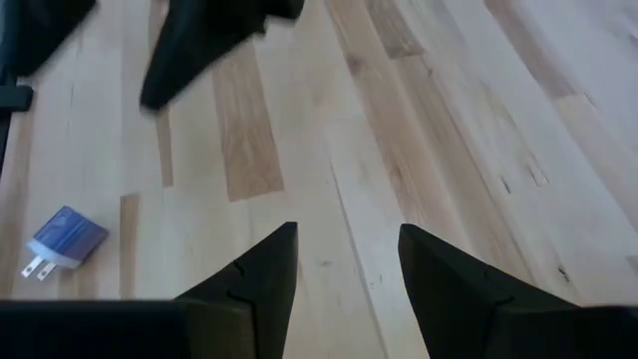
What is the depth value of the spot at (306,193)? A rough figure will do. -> 0.27 m from the camera.
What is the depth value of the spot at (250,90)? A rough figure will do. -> 0.31 m from the camera.
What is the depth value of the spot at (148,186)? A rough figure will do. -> 0.27 m from the camera.
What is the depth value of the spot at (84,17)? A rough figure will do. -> 0.20 m from the camera.
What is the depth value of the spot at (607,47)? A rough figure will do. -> 0.34 m from the camera.
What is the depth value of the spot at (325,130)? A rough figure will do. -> 0.29 m from the camera.
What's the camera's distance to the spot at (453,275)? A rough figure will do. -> About 0.07 m from the camera.
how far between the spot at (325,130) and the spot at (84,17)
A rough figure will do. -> It's about 0.19 m.
